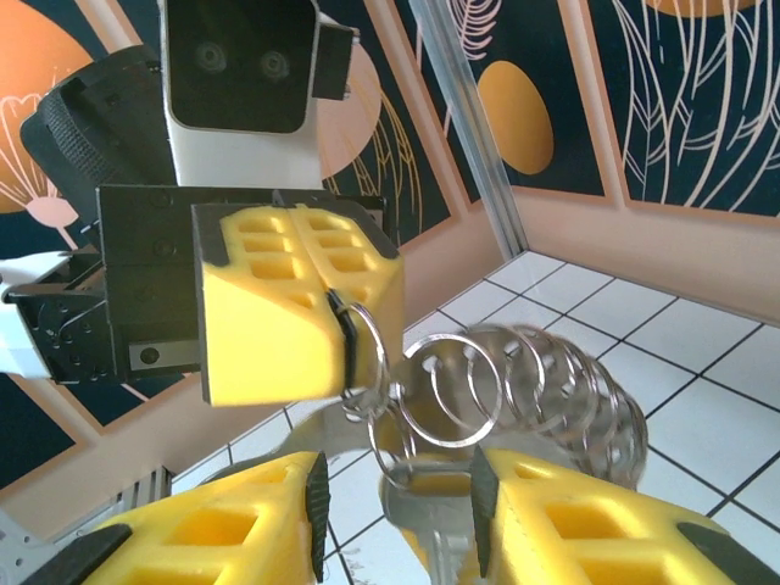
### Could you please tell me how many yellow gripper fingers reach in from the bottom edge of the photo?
Two yellow gripper fingers reach in from the bottom edge.

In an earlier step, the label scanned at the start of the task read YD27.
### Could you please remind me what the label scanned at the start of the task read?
The label read YD27.

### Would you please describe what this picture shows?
A robot arm with a yellow gripper holds a bunch of linked metal rings with shiny metal pieces above a white tiled surface, while another pair of yellow gripper fingers reaches in from below, with dark, botanical-patterned walls behind.

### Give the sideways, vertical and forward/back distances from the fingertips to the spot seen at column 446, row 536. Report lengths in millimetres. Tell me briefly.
Should be 10 millimetres right, 17 millimetres down and 1 millimetre back.

